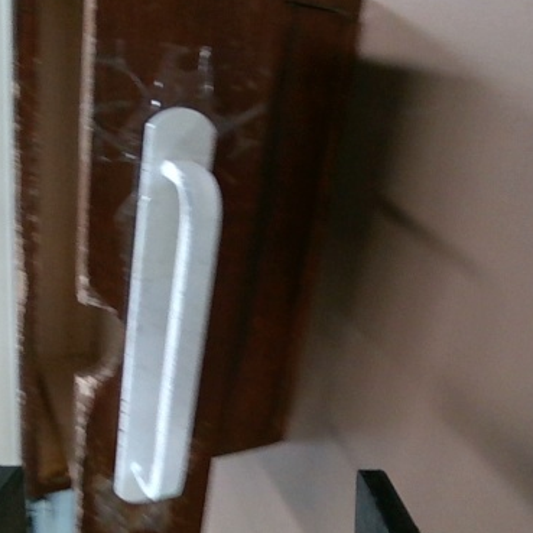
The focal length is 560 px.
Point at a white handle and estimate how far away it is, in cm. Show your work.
Pixel: (179, 211)
Opposite edges: (152, 501), (188, 109)
Size in pixels = √((188 − 152)² + (501 − 109)²) = 394 px
True size ≈ 18.6 cm
Distance from the camera = focal length × true size / size in pixels = 560 × 18.6 / 394 = 26.4 cm
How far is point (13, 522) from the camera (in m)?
0.139
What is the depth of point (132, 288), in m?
0.258
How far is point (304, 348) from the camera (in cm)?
43.9
